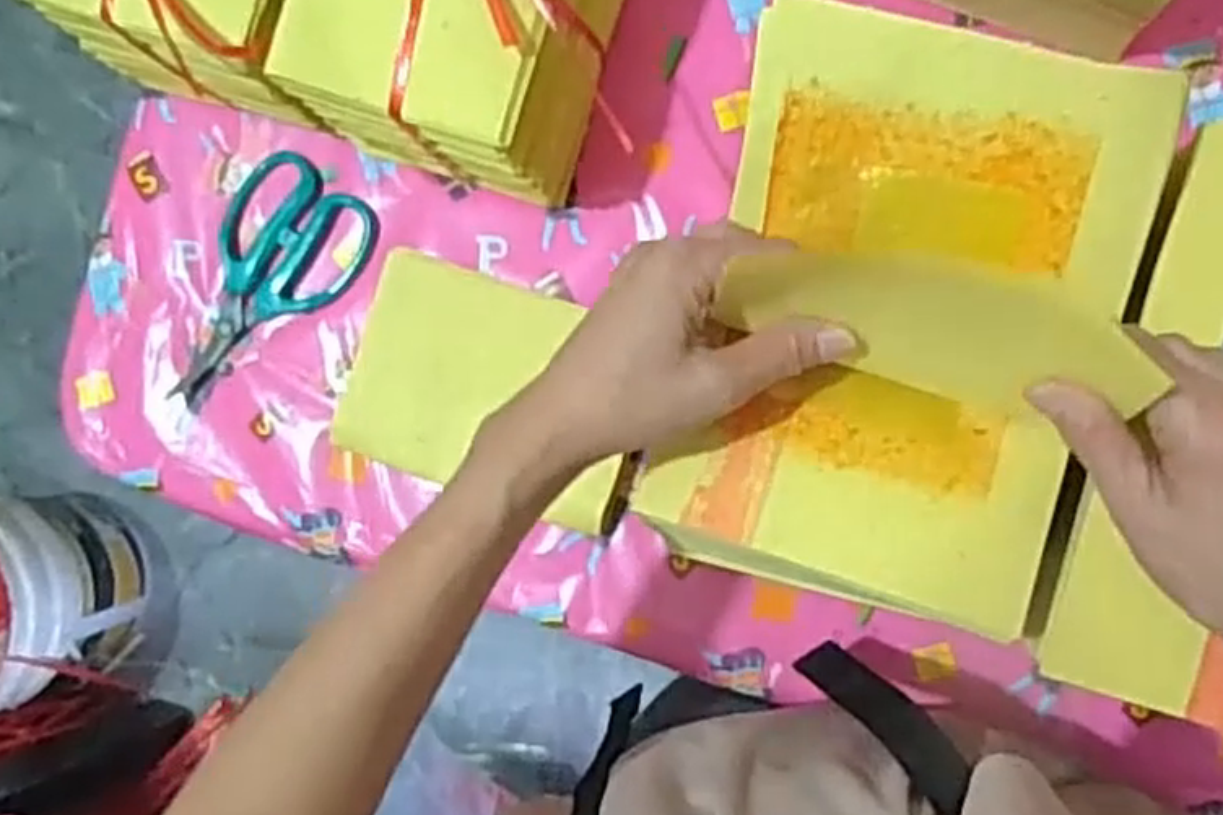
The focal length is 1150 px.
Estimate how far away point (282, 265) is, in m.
0.65
